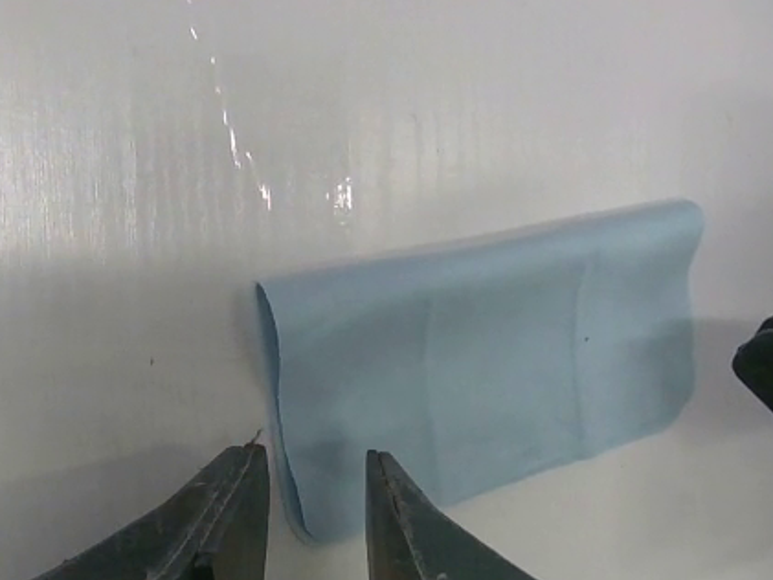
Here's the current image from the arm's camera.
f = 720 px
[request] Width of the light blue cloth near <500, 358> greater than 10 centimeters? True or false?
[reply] false
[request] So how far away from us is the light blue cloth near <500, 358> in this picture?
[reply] 19.0 centimeters
